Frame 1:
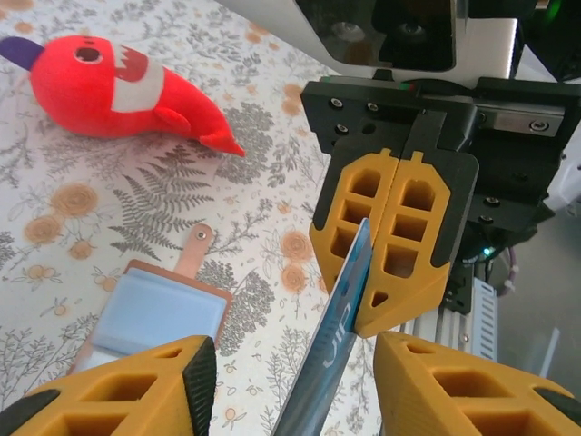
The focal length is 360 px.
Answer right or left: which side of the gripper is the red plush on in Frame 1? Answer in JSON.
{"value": "left"}
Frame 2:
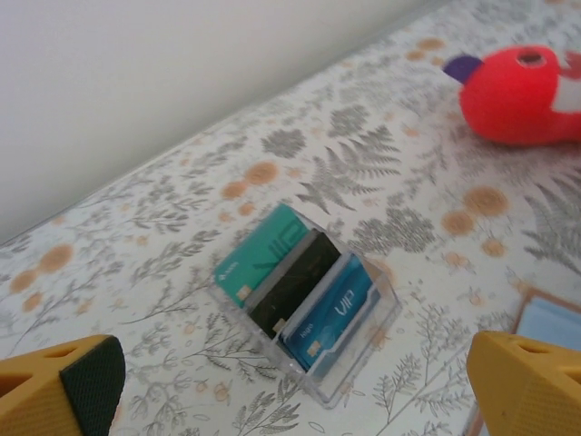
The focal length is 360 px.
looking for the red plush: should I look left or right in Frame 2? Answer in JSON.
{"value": "right"}
